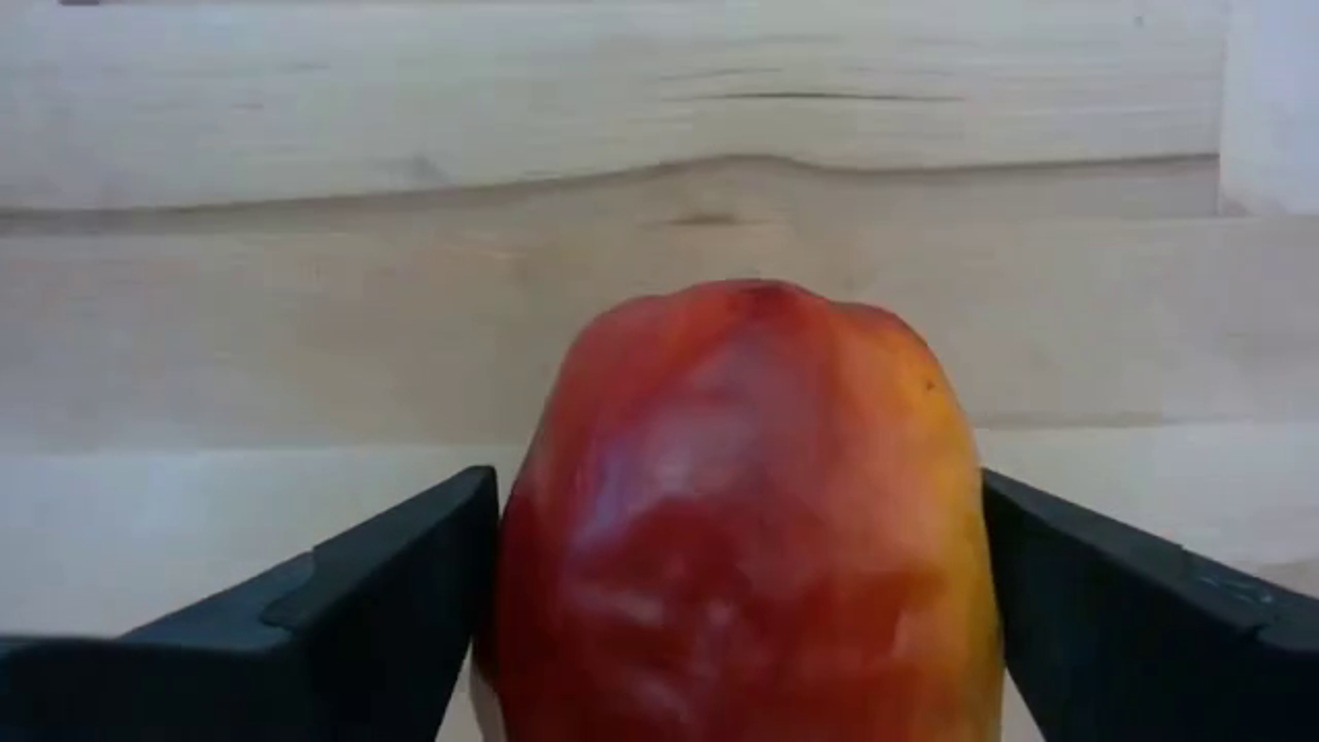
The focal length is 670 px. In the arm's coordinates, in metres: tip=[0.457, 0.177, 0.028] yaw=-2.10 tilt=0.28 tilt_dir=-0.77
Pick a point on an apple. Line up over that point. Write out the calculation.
Apple: at (742, 557)
Spot straight below the gripper: (726, 494)
Error right in the picture ≈ -0.003 m
Error up in the picture ≈ 0.002 m
Picture right, in the arm's axes = (cos(yaw), sin(yaw)) = (cos(-2.10), sin(-2.10)) = (-0.505, -0.863)
Picture up, in the arm's axes = (-sin(yaw), cos(yaw)) = (0.863, -0.505)
Move = error right × picture right + error up × picture up = -0.003 × (-0.505, -0.863) + 0.002 × (0.863, -0.505) = (0.003, 0.002) m
New position = tip + move = (0.457, 0.177) + (0.003, 0.002) = (0.460, 0.179) m
Distance to move = √(0.003² + 0.002²) = 0.004 m
Lined up already (within 0.02 m)? 0.004 < 0.02, so yes
